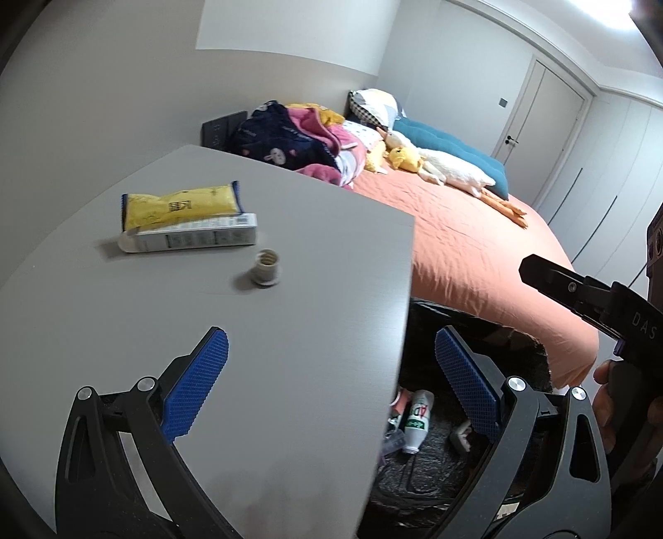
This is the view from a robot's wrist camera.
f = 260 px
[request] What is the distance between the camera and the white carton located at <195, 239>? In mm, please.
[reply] 249 millimetres, roughly.
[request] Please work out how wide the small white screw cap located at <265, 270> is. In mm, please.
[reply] The small white screw cap located at <265, 270>: about 28 millimetres.
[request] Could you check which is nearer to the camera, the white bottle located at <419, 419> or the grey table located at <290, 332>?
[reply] The grey table, by the look of it.
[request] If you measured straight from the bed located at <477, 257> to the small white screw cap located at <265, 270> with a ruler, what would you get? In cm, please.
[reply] ~95.8 centimetres
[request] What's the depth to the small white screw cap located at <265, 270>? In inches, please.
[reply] 9.3 inches.
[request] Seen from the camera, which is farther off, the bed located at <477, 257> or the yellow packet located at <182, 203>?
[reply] the bed
